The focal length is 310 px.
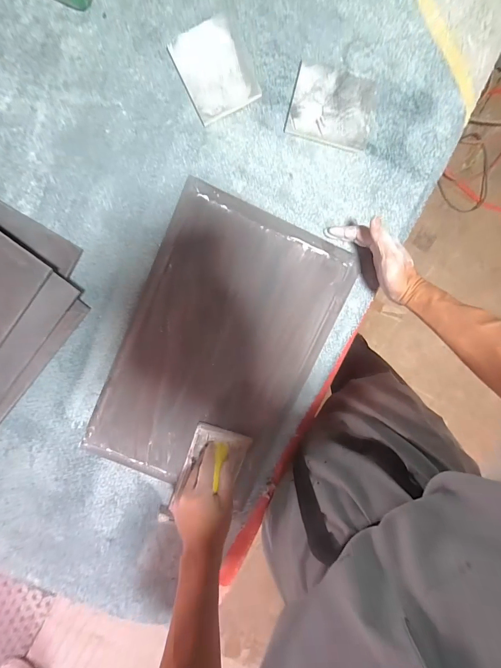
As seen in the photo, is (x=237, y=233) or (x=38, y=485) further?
(x=38, y=485)

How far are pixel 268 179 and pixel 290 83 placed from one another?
0.465 feet

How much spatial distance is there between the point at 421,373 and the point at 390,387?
3.247 feet

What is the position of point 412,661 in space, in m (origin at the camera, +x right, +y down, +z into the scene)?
(0.097, 0.195, 0.184)

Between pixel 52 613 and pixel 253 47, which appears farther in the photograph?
pixel 52 613

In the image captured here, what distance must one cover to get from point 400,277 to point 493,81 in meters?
1.48

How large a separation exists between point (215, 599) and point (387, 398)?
0.40 m

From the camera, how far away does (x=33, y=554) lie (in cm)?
57.6

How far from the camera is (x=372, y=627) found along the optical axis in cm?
21.5

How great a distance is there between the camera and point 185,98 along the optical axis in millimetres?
471

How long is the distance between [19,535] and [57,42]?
0.82m

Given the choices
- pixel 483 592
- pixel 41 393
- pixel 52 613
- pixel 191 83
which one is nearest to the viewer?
pixel 483 592

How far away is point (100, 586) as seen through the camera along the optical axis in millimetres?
584

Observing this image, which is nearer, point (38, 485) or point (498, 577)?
point (498, 577)

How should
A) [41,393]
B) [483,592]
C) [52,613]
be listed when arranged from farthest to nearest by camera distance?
[52,613] → [41,393] → [483,592]

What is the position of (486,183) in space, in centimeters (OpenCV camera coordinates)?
(96.7, -61.5, 126.8)

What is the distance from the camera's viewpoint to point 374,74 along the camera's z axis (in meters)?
0.48

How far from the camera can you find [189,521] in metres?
0.45

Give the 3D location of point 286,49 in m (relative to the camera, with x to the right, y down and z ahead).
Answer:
(0.055, -0.428, 0.467)

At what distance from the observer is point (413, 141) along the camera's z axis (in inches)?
19.32

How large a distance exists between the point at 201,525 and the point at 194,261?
392 mm

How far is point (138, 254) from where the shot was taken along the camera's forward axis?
0.50 meters

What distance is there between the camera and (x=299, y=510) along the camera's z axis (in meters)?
0.44
